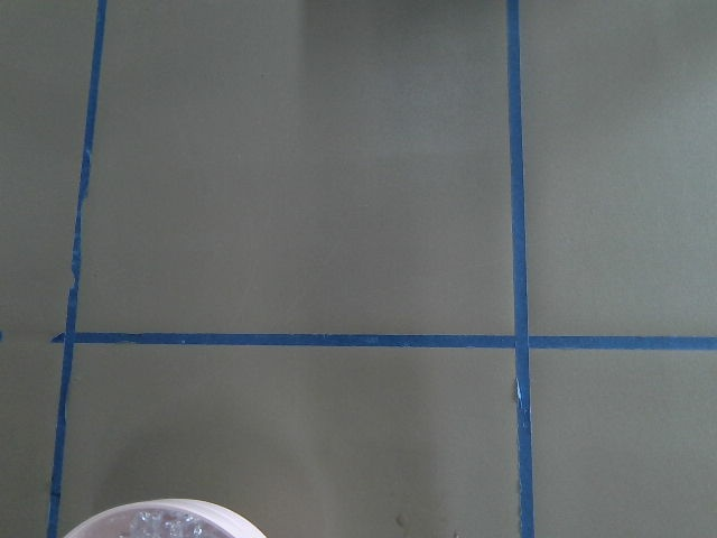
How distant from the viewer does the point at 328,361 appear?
43.9 cm

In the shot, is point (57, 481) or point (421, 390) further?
point (57, 481)

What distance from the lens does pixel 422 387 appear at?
1.390ft

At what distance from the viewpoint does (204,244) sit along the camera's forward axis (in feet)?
1.547

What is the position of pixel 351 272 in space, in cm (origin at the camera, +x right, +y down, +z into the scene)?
(-0.7, 0.5, 44.7)

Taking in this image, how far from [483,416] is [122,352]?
321 millimetres

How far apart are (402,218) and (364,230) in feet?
0.113

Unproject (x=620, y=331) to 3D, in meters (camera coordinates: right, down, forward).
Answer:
(0.204, 0.050, 0.407)

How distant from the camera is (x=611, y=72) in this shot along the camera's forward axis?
43.6 centimetres

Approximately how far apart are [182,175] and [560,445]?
0.401 metres

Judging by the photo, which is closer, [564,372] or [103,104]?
[564,372]

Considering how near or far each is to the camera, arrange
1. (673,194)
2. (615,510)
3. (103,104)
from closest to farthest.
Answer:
(615,510)
(673,194)
(103,104)

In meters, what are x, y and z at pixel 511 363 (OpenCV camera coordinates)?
(0.122, 0.077, 0.416)

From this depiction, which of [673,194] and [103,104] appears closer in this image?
[673,194]

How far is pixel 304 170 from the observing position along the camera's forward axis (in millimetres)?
466

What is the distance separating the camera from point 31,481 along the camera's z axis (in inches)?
18.32

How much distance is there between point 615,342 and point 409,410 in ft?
0.561

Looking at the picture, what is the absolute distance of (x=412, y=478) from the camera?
0.415m

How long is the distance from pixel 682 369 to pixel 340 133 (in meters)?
0.338

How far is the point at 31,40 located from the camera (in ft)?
1.752

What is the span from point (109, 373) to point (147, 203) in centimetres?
16.0

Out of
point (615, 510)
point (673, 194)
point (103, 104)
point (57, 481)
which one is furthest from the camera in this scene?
point (103, 104)

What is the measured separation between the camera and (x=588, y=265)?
0.417 m
